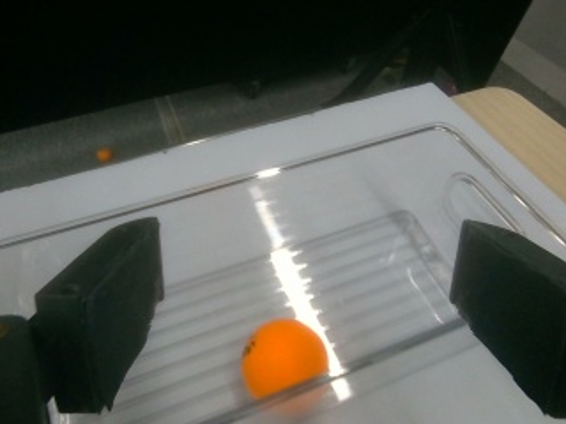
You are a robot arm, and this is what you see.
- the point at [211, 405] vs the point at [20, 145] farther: the point at [20, 145]
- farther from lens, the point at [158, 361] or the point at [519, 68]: the point at [519, 68]
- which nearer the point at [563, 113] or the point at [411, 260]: the point at [411, 260]
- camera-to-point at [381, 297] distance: 22 centimetres
